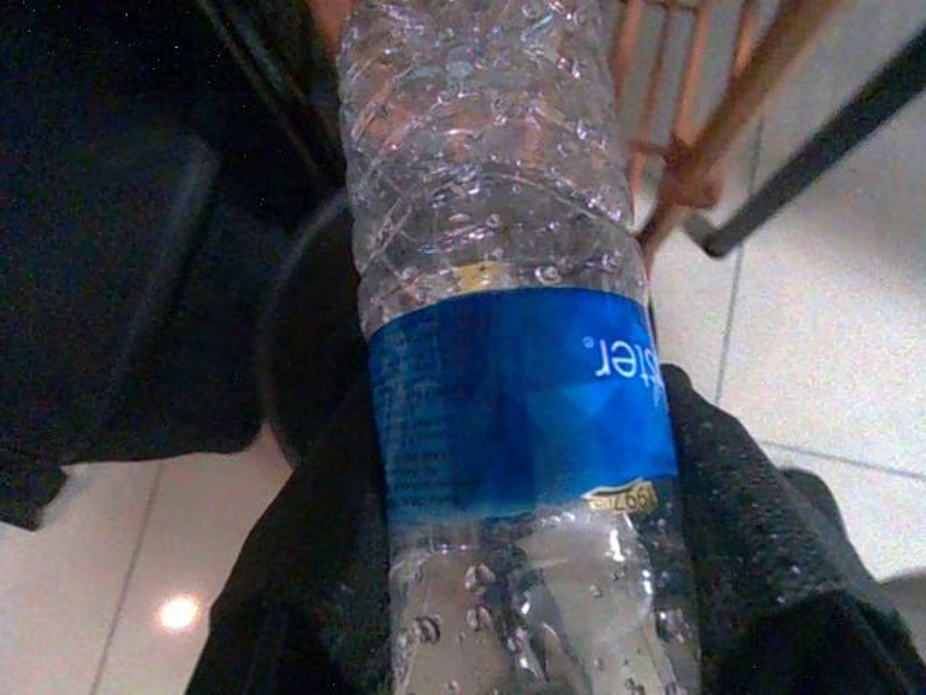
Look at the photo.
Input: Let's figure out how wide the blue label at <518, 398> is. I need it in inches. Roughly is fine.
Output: approx. 1 inch
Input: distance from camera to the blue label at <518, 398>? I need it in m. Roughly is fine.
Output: approx. 0.06 meters
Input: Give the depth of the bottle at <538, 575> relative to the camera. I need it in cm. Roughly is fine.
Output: approx. 6 centimeters
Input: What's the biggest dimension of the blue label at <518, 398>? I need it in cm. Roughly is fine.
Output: approx. 4 centimeters
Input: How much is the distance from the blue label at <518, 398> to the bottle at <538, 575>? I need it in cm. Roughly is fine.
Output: approx. 2 centimeters
